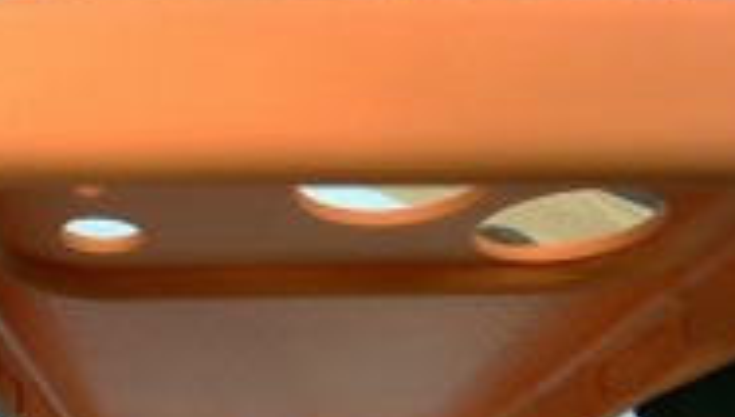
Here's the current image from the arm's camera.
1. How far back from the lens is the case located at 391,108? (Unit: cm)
Approximately 5 centimeters.
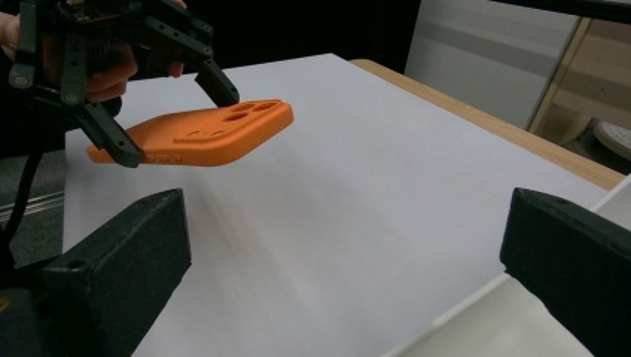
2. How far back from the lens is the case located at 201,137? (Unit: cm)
Approximately 17 centimeters.
